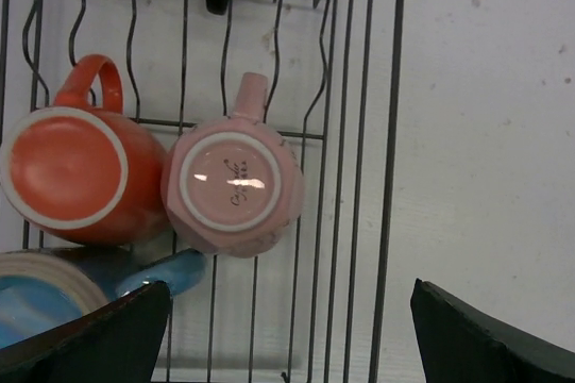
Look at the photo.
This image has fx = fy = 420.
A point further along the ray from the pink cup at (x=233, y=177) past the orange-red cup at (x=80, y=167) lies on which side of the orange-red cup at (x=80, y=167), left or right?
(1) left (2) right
(1) left
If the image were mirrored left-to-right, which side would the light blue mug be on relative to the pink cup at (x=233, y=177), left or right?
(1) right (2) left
(1) right
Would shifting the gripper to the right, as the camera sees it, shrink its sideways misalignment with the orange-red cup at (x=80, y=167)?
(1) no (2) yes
(1) no
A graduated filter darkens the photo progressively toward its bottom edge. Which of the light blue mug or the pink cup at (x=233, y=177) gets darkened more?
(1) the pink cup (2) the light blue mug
(2) the light blue mug
